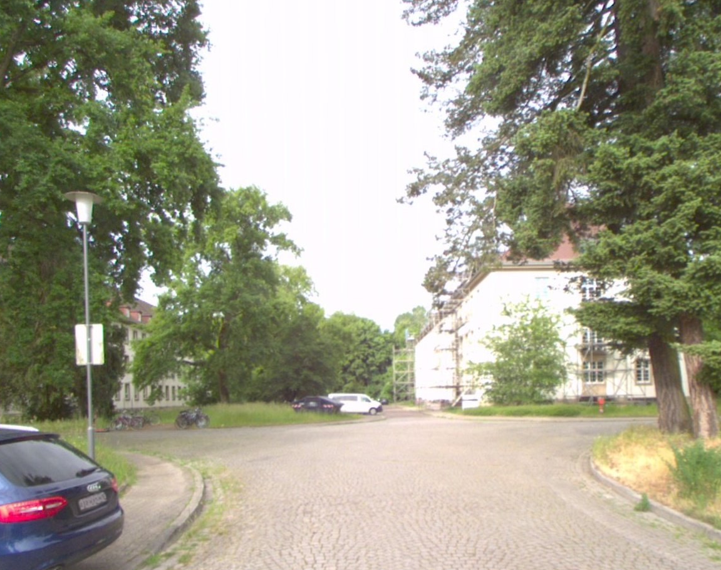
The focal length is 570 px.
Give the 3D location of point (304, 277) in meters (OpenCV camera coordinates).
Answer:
(-7.56, -0.70, 81.67)

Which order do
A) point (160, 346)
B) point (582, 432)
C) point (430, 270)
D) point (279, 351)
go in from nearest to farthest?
point (430, 270) → point (582, 432) → point (160, 346) → point (279, 351)

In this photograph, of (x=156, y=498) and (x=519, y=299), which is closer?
(x=156, y=498)

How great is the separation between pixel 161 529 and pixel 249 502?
2199 mm

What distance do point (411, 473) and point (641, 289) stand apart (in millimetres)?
5944

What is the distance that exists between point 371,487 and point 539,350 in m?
32.6

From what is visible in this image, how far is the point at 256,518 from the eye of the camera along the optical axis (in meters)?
7.87

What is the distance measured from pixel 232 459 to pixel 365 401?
3664 centimetres

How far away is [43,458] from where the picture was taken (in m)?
4.96

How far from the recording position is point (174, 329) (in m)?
51.7

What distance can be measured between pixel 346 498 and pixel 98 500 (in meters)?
4.91

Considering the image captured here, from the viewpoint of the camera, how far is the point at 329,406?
3866cm

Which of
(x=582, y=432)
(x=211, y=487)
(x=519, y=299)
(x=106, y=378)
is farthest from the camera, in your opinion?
(x=519, y=299)

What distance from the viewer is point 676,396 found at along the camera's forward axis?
13418 millimetres

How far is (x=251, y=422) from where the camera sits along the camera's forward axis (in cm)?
3400

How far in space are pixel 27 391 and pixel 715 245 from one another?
38098 millimetres

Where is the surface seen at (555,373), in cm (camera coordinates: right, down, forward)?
(1410, 629, 4011)

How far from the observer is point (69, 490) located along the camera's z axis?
15.5 ft

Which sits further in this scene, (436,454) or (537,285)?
(537,285)

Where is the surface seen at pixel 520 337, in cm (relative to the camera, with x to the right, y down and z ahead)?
(1155, 379, 4072)

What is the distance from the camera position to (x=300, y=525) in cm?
724

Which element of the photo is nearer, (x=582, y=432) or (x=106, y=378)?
(x=582, y=432)

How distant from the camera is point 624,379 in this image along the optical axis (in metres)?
45.7
